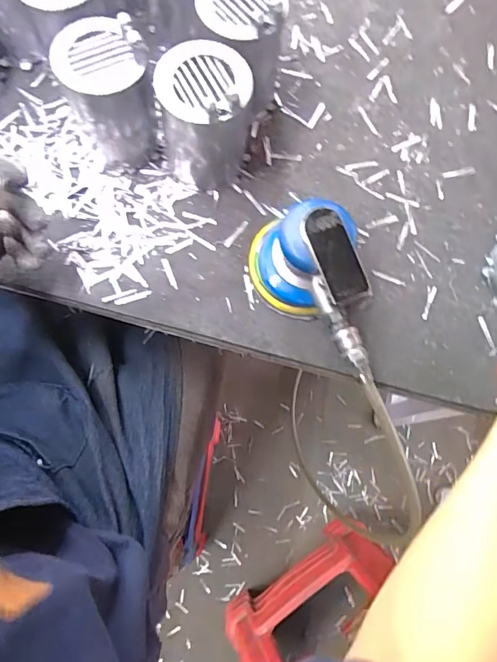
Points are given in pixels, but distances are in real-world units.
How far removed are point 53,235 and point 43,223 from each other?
0.301 ft

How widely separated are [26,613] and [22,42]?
2.014 ft

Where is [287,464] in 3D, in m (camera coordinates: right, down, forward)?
(0.096, 0.353, 1.177)

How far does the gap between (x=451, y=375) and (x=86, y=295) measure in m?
0.388

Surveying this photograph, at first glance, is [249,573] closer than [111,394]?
No

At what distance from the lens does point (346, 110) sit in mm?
556

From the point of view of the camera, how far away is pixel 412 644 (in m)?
0.270

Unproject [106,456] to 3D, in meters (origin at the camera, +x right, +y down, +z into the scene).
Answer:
(-0.150, 0.131, 0.456)

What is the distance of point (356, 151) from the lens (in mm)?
540

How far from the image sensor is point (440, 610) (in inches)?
11.00

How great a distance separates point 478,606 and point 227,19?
1.727 ft

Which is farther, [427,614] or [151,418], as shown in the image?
[151,418]

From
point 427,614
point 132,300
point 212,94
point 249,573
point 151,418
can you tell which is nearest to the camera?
point 427,614

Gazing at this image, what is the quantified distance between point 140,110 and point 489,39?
460mm

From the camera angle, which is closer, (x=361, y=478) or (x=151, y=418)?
(x=151, y=418)

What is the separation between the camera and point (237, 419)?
1.199 meters

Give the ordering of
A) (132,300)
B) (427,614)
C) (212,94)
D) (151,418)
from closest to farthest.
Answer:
1. (427,614)
2. (212,94)
3. (132,300)
4. (151,418)

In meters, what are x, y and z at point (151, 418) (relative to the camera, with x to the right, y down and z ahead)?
(-0.118, 0.106, 0.526)

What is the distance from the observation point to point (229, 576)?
1.102 meters

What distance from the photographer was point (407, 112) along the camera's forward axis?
553 mm

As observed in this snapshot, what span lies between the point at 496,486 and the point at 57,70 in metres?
0.498

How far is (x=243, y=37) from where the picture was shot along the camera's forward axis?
0.437 meters

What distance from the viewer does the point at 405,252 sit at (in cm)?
50.6
